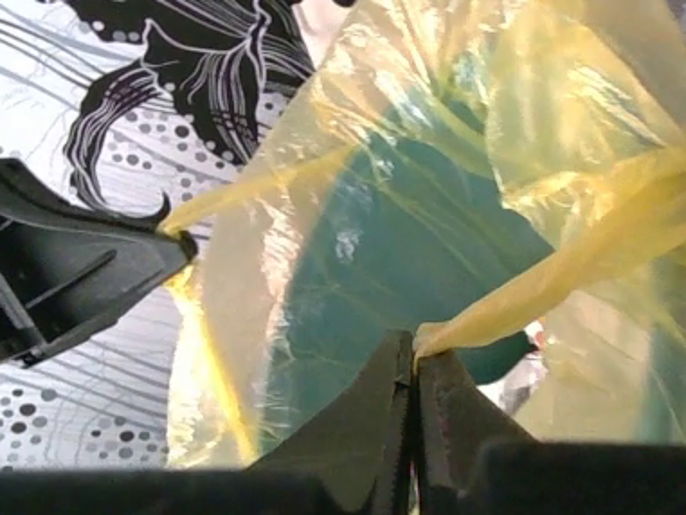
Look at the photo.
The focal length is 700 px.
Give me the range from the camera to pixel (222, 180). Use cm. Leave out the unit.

88.1

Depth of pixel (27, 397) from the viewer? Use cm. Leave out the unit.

83.7

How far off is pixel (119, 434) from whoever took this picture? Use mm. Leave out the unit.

886

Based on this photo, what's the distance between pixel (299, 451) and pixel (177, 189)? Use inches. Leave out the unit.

31.7

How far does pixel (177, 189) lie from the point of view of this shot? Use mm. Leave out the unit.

862

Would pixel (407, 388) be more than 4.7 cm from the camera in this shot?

Yes.

